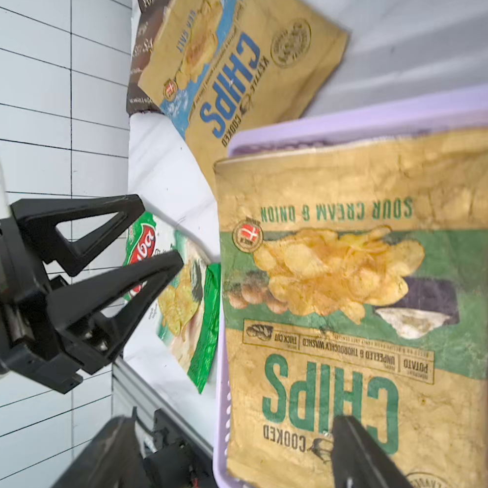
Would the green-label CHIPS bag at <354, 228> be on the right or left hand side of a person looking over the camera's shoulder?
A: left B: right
B
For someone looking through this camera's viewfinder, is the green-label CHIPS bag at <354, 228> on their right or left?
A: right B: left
A
